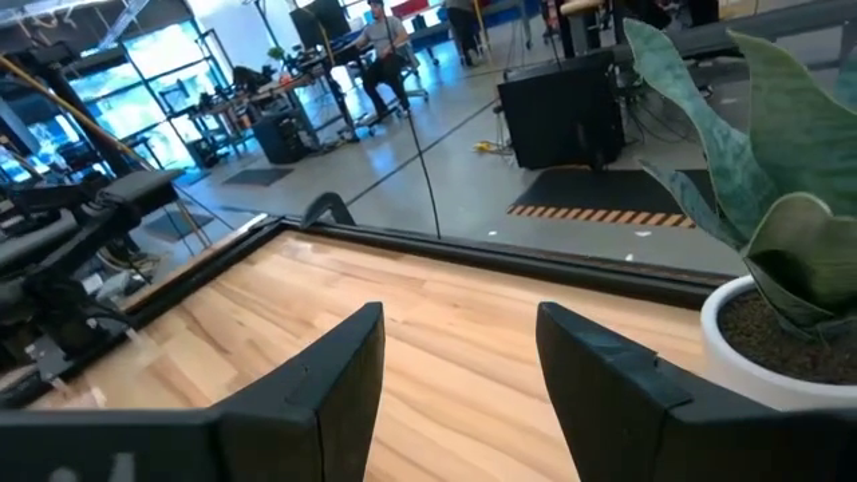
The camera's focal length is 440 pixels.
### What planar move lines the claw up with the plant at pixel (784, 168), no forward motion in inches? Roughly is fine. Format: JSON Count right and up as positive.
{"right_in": 6, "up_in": 1}

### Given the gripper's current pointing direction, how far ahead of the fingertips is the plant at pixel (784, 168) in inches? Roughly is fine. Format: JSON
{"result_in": 3}

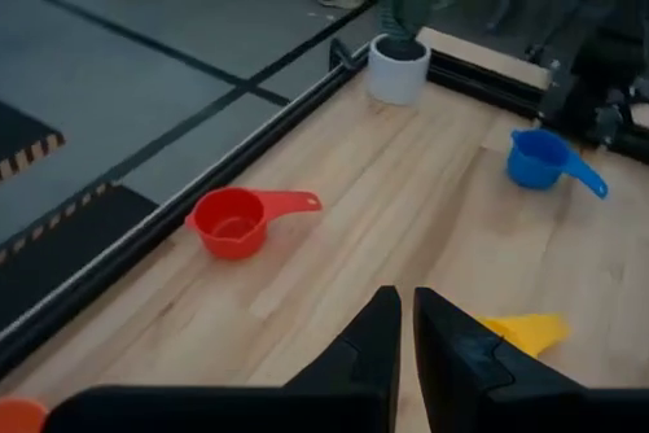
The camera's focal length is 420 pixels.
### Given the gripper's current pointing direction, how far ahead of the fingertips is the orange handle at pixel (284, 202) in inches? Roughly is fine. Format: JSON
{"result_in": 14}

